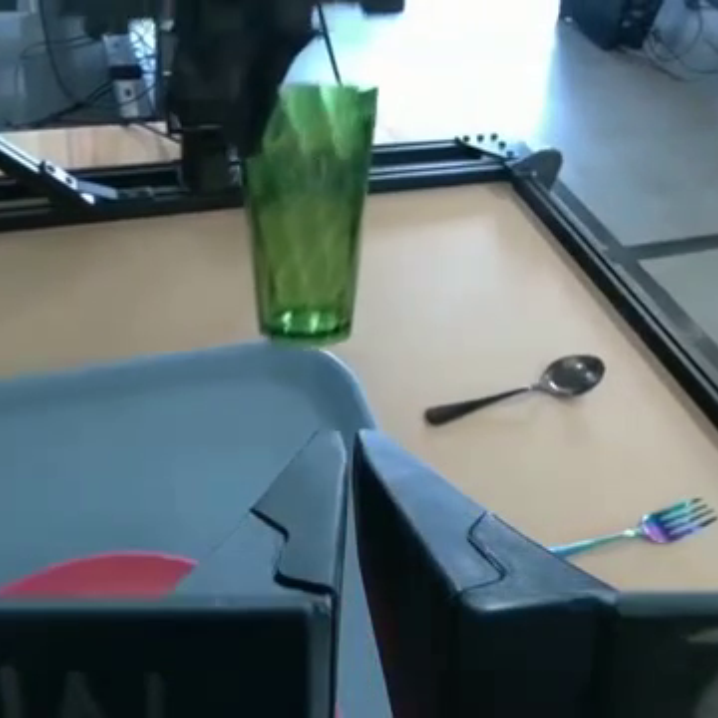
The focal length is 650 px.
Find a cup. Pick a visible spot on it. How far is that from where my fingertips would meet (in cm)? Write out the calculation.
Where the fingertips would meet: pixel (360, 469), depth ~ 10.9 cm
Cup: pixel (310, 166), depth ~ 37.3 cm
Forward = object depth - fingertip depth = 37.3 - 10.9 = 26.4 cm
Right of the fingertips ~ -0.3 cm
Down from the fingertips ~ -12.9 cm
Distance = sqrt(forward**2 + right**2 + down**2) = sqrt(26.4**2 + (-0.3)**2 + (-12.9)**2) = 29.4 cm
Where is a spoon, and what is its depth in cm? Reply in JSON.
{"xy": [571, 377], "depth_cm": 56.5}
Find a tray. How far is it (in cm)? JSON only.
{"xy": [48, 469], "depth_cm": 46.6}
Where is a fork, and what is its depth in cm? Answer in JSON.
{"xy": [687, 517], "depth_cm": 49.5}
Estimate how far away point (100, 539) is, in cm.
43.5
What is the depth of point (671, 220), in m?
2.464
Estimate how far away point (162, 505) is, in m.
0.457
